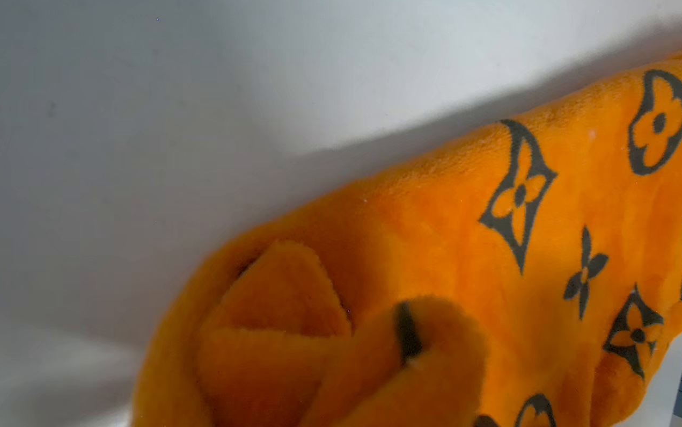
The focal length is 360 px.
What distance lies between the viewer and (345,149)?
0.402 feet

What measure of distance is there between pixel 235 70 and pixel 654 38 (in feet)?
0.994

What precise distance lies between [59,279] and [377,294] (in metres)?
0.081

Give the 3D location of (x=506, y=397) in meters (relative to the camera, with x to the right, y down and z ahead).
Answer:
(0.080, 0.084, 0.170)

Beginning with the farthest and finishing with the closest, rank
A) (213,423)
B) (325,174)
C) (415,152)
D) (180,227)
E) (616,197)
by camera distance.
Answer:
(616,197) → (415,152) → (325,174) → (180,227) → (213,423)

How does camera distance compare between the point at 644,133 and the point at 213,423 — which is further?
the point at 644,133

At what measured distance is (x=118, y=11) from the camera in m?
0.085

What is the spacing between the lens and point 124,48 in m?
0.087

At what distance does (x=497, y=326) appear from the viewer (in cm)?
15.4

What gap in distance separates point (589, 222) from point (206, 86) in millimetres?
189

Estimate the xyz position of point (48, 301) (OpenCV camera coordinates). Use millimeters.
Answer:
(-68, 19, 85)

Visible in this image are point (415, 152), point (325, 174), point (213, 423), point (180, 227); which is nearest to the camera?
point (213, 423)

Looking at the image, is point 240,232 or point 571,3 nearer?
point 240,232

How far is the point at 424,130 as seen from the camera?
14.2cm

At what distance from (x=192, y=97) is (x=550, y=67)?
175 mm

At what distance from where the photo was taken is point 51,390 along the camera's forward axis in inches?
3.45

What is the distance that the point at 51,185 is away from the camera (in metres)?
0.083

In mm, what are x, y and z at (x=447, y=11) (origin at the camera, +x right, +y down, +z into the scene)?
(41, -72, 140)

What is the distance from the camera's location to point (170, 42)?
0.300 feet

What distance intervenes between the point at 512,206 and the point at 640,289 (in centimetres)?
17.0

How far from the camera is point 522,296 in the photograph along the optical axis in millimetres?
162

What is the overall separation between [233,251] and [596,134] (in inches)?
6.72
